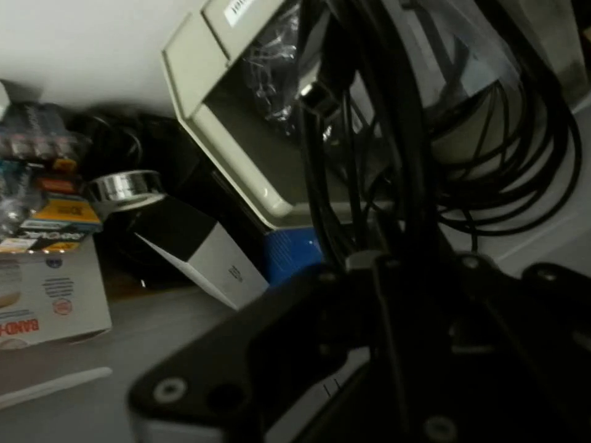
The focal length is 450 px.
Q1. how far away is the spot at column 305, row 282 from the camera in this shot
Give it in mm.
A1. Close to 114 millimetres.

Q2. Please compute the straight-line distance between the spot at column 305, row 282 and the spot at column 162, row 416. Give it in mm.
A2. Close to 48 millimetres.

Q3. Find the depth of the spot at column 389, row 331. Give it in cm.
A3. About 8.9 centimetres.

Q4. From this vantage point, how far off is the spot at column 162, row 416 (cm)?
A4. Looks like 7.6 centimetres.

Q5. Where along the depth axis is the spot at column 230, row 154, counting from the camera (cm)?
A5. It's roughly 31.6 centimetres from the lens.

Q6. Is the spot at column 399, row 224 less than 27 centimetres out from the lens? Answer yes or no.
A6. Yes.

